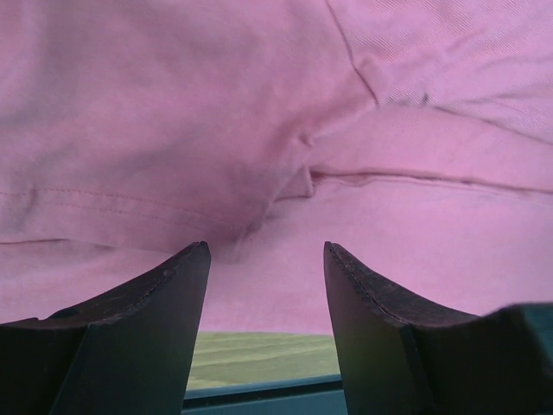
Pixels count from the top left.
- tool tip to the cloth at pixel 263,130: 5.3 cm
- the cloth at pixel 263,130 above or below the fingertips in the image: above
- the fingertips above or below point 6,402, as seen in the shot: above
